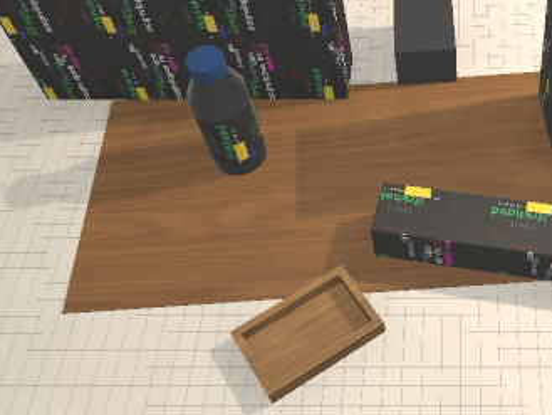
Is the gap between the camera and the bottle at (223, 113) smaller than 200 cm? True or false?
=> True.
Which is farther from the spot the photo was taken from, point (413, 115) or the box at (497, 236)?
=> Point (413, 115).
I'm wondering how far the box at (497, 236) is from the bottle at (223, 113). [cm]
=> 24.4 cm.
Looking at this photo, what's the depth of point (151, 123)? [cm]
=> 80.9 cm.
